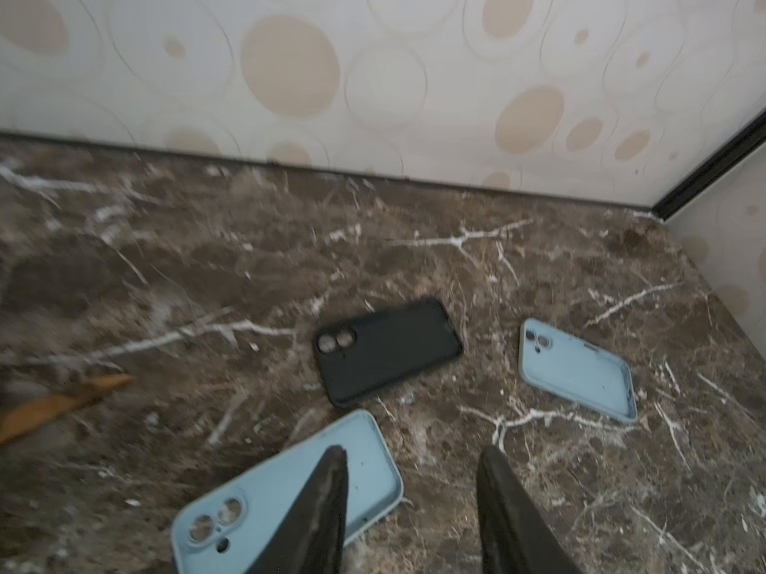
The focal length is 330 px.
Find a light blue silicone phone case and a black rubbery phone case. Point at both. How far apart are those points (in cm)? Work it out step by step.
Light blue silicone phone case: pixel (247, 493), depth: about 24.2 cm
Black rubbery phone case: pixel (386, 348), depth: about 33.2 cm
Gap in the image plane: about 12.4 cm
Depth gap = 33.2 - 24.2 = 9.0 cm
Distance = sqrt(gap in the image plane^2 + depth gap^2) = sqrt(12.4^2 + 9.0^2) = 15.3 cm
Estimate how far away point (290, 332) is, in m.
0.315
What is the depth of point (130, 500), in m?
0.221
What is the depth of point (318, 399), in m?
0.292
